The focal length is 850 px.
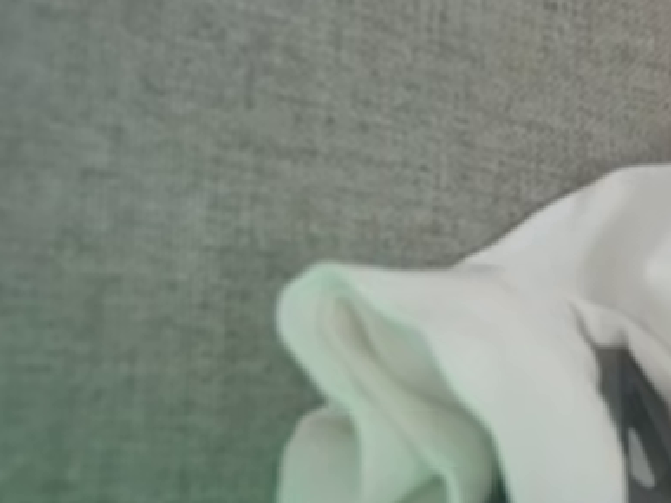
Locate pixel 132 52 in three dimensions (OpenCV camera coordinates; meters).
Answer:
(-0.018, -0.019, 0.090)

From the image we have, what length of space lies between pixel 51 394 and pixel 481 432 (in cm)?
3.7

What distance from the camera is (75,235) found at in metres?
0.086

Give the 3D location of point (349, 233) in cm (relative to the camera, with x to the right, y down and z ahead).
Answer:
(0.2, -0.2, 9.2)

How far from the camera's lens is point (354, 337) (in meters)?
0.083

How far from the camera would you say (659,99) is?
10.5 cm

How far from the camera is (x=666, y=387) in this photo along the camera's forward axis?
81 millimetres

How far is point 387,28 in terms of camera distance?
0.320 ft

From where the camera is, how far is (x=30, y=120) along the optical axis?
8.7 cm

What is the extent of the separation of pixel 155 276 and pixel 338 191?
19mm

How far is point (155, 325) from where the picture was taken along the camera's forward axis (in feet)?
0.282

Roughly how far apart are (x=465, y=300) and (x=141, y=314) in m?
0.029

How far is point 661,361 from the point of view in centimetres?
8.2

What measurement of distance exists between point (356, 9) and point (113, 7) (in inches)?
0.92

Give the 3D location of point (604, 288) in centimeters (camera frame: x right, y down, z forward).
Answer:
(2.9, 0.4, 9.0)

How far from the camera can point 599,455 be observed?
0.233 ft

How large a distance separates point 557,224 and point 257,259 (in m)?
0.032
